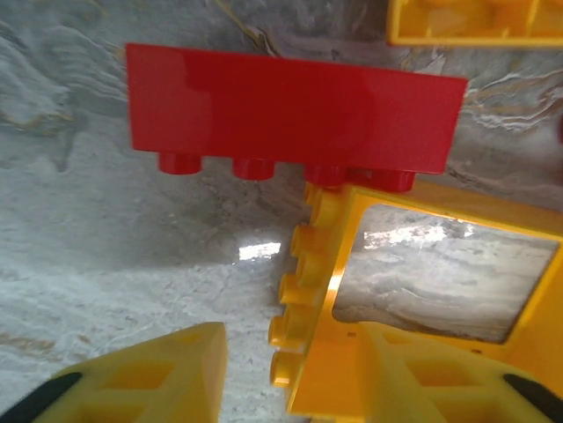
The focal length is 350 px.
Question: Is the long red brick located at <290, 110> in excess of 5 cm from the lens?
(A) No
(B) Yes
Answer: (B) Yes

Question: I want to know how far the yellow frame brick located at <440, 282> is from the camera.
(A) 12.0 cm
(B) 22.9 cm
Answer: (A) 12.0 cm

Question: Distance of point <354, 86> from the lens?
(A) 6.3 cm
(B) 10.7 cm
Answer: (A) 6.3 cm

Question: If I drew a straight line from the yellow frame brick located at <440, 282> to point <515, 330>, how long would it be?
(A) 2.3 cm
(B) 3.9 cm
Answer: (B) 3.9 cm

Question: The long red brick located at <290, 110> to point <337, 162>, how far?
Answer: 1.4 cm

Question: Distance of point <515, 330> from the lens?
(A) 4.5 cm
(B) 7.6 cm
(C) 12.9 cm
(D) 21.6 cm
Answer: (C) 12.9 cm

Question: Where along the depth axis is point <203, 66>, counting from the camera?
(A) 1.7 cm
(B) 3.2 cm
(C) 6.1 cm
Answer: (C) 6.1 cm

